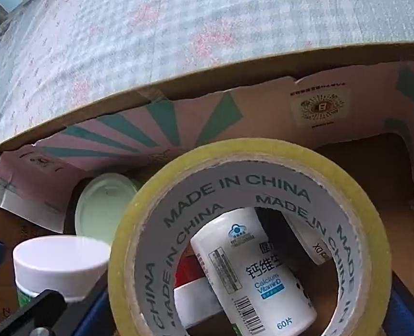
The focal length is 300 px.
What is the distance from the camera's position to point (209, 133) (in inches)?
6.66

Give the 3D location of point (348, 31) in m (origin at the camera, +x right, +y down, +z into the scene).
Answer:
(0.108, -0.112, 0.197)

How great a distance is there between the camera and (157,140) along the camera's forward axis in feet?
0.614

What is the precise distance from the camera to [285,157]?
0.105 m

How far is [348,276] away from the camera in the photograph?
9.4 cm

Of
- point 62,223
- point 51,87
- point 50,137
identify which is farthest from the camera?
point 51,87

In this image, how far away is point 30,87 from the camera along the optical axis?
1.291 ft

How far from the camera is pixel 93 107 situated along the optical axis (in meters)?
0.154

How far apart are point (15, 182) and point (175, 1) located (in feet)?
0.792

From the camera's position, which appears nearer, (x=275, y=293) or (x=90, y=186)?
(x=275, y=293)

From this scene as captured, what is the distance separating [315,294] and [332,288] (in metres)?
0.012

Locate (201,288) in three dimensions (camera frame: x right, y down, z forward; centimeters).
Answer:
(-0.4, 7.1, 16.6)

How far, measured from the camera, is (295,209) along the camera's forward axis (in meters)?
0.120

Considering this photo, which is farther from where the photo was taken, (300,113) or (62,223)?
(62,223)

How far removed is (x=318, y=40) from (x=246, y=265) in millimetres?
176

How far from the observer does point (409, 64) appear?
0.096 m

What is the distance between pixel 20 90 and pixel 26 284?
394 millimetres
